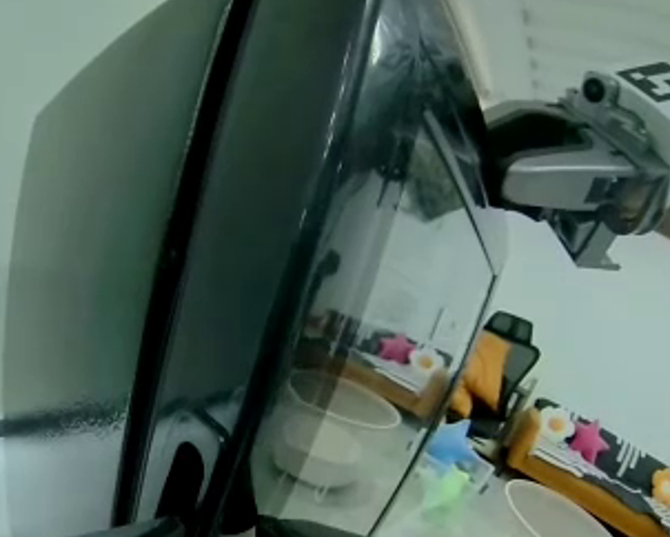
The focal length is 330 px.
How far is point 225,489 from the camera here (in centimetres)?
7.8

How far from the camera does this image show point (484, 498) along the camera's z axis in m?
1.812

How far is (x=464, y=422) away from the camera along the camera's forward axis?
1.856 m

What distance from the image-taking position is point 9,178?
0.409 meters

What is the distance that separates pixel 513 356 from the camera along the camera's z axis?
234.5cm

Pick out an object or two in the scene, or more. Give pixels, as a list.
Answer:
- door (325, 227)

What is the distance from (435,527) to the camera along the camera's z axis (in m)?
1.407

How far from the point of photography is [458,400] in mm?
2073

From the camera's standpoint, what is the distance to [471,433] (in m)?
1.932
